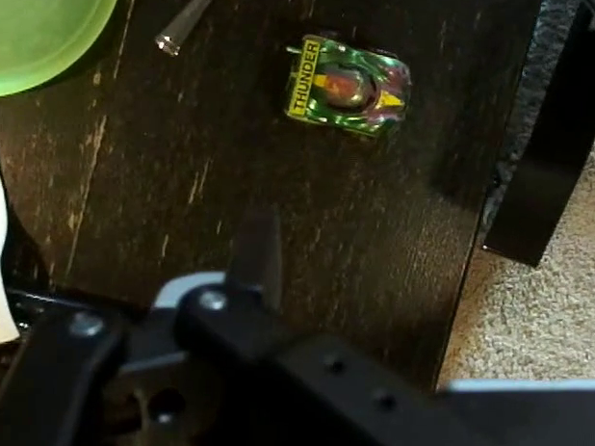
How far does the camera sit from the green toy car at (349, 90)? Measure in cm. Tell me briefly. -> 43.3 cm from the camera.
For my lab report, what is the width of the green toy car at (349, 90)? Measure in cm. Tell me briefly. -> About 5.1 cm, judging by the image.
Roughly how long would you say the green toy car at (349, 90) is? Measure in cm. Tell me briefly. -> I'd say 7.9 cm.
